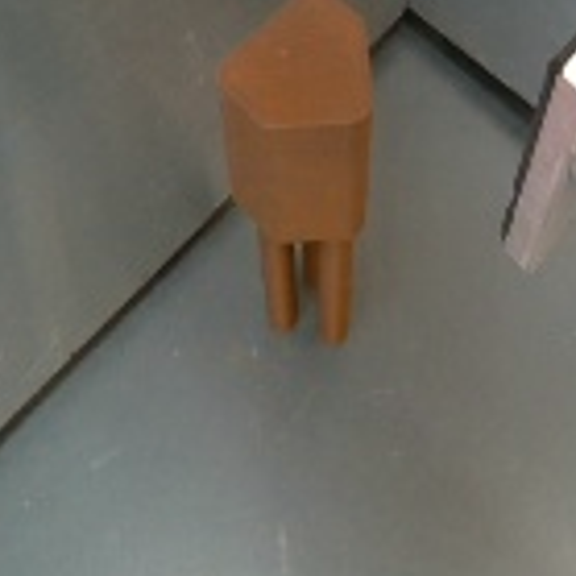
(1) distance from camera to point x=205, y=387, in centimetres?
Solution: 24.6
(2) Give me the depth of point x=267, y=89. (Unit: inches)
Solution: 6.6
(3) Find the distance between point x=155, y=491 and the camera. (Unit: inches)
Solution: 9.2
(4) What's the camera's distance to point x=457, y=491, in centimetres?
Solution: 22.6
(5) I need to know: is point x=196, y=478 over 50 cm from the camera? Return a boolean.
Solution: false
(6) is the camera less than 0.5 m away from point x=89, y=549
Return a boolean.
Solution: true
